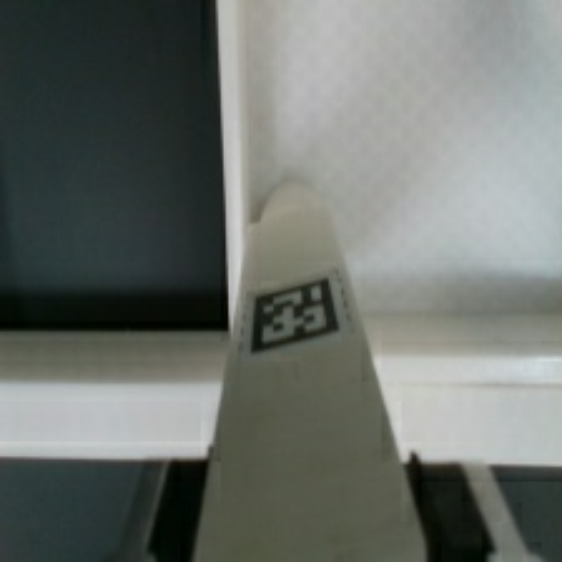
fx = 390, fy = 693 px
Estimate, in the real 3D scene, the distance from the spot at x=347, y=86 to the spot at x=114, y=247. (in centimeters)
Around 11.2 centimeters, point to point.
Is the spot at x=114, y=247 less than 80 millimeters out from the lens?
No
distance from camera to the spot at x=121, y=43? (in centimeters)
I'd say 16.6 centimeters.
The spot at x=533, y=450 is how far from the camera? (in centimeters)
Its depth is about 16.3 centimeters.
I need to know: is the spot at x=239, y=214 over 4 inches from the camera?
Yes
